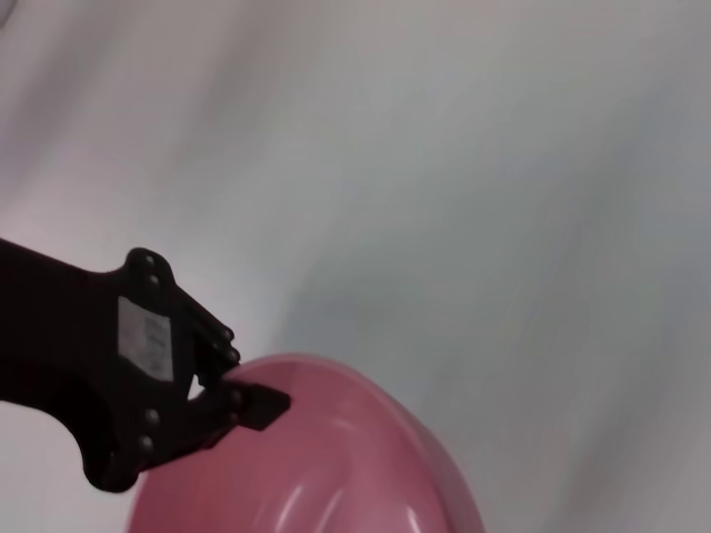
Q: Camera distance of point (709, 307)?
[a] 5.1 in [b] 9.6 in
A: a
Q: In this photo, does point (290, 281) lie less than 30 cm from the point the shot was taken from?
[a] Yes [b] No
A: a
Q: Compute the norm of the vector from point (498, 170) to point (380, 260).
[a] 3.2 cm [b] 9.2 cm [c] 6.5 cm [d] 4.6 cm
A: a
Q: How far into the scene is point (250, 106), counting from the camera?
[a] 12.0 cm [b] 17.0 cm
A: b
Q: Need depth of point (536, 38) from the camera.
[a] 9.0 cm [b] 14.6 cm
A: b
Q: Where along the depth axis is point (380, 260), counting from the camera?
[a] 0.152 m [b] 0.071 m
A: a
